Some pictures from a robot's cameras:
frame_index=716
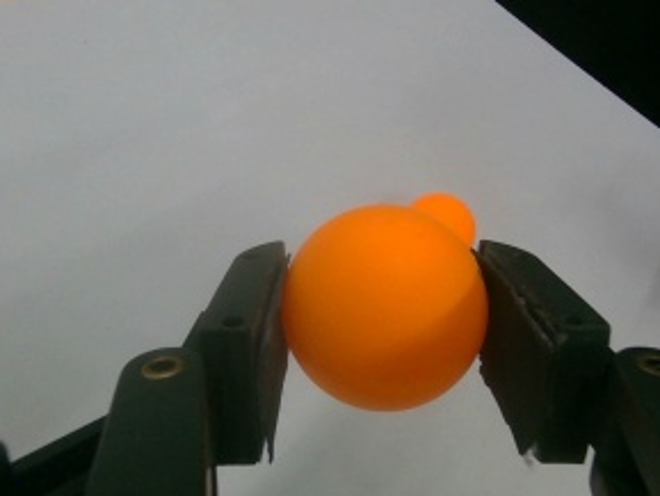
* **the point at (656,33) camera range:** 73.1 centimeters
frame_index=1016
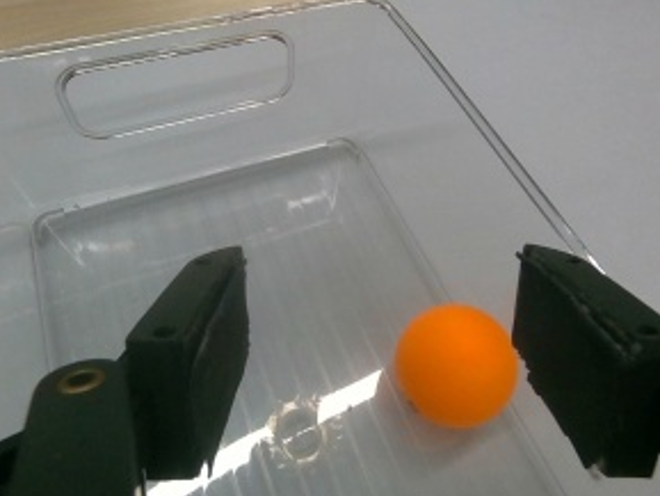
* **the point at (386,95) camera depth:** 27.0 centimeters
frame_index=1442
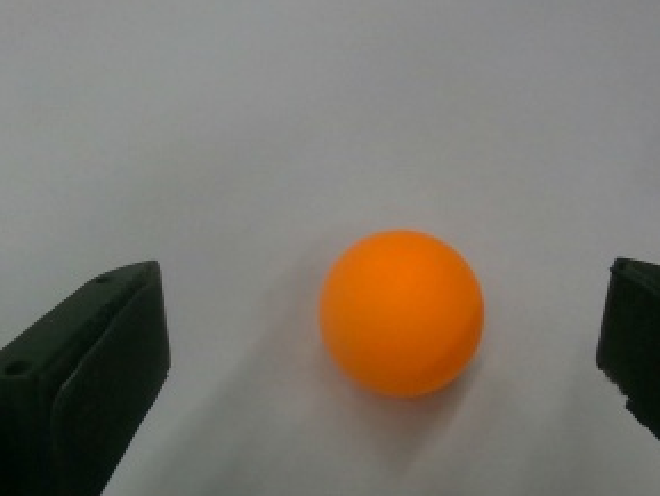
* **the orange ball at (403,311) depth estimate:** 10.5 centimeters
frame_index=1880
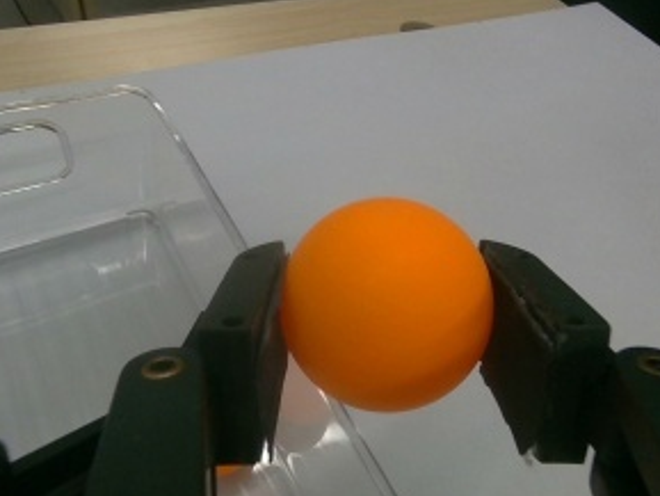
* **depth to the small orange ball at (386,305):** 6.8 centimeters
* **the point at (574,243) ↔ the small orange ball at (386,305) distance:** 29.0 centimeters
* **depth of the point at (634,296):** 30.0 centimeters
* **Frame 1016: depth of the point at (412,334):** 16.0 centimeters
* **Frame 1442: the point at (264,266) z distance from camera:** 14.9 centimeters
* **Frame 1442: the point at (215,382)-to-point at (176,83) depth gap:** 7.0 centimeters
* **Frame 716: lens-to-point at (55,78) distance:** 26.1 centimeters
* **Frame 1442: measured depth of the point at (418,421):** 12.6 centimeters
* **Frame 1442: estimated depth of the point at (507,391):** 13.3 centimeters
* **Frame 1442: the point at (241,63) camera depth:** 20.9 centimeters
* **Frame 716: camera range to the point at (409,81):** 37.3 centimeters
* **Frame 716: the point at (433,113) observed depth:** 35.9 centimeters
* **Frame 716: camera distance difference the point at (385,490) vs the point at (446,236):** 11.7 centimeters
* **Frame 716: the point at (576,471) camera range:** 23.2 centimeters
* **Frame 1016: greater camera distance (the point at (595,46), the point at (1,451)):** the point at (595,46)
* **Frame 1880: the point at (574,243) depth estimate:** 31.6 centimeters
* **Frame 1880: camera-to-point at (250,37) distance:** 42.0 centimeters
